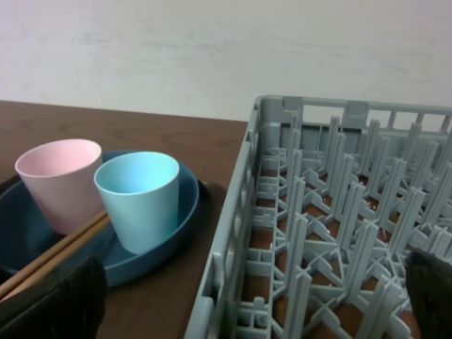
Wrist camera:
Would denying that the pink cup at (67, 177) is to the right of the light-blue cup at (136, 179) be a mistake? no
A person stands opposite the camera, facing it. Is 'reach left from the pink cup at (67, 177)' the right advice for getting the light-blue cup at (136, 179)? yes
